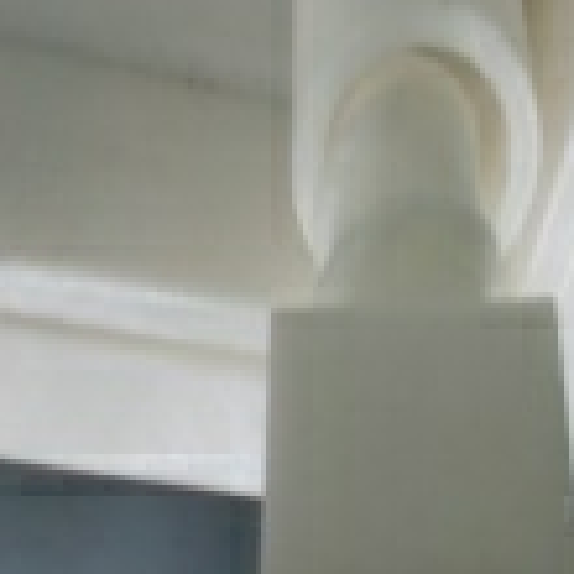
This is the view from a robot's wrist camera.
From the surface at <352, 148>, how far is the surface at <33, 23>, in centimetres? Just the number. 6.7
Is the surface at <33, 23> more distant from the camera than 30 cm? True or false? False
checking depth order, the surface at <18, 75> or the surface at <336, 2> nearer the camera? surface at <336, 2>
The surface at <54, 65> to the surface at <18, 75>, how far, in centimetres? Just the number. 0.6
